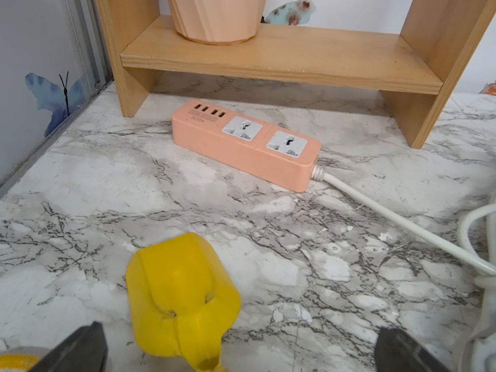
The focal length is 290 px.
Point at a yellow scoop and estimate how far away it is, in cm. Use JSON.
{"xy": [184, 296], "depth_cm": 17.9}
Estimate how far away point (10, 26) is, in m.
0.330
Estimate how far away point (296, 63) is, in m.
0.317
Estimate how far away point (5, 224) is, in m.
0.240
